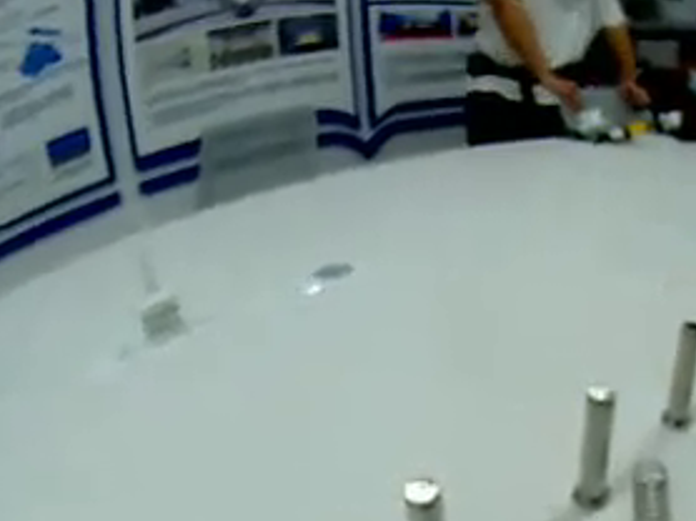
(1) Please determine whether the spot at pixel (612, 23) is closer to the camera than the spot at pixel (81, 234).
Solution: Yes.
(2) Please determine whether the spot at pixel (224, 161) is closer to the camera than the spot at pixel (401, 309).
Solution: No.
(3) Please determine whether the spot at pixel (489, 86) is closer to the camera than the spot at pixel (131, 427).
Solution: No.
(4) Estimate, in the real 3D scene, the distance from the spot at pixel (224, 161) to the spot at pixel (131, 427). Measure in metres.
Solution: 1.57
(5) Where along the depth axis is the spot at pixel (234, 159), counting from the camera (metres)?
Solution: 1.81
